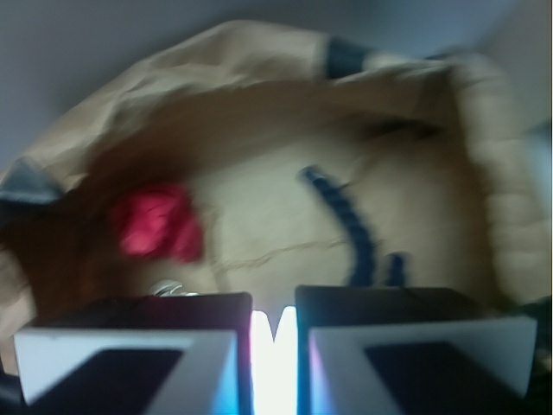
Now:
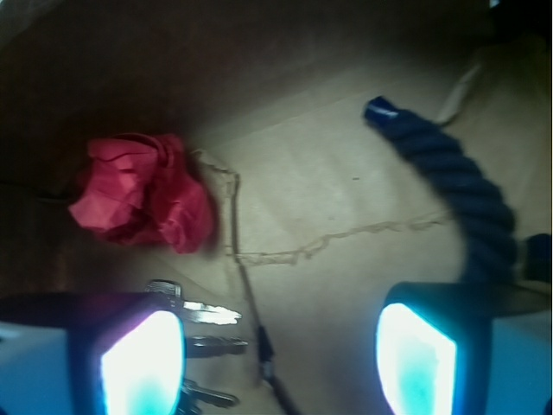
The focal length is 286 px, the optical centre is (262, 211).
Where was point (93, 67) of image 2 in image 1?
[132, 147]
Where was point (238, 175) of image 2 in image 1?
[219, 209]
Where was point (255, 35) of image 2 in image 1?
[233, 123]
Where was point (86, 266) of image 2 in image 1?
[108, 269]
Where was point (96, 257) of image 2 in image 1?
[116, 262]
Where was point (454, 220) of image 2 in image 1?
[346, 244]
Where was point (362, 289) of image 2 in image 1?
[294, 282]
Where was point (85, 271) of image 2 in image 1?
[108, 273]
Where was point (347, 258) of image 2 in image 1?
[286, 264]
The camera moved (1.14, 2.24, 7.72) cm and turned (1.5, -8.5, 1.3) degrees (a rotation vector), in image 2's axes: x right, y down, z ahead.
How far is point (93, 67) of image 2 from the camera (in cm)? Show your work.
Same point in image 1: (132, 147)
Lens distortion: too large to triangulate
Estimated depth ≈ 10.4 cm
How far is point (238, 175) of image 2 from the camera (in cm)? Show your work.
Same point in image 1: (219, 209)
Lens distortion: small
With the camera's turn undone = (219, 209) rotated by (-1.5, 8.5, -1.3) degrees = (262, 217)
Shift in y = 217 − 175 = 42 px
Pixels from centre = 217 − 211 = 6 px
Depth = (focal length × move down − pixels from centre × move ahead) / shift = (286 × 2.24 − 6 × 7.72) / 42 = (640.64 − 46.32) / 42 = 594.32 / 42 = 14.2 cm
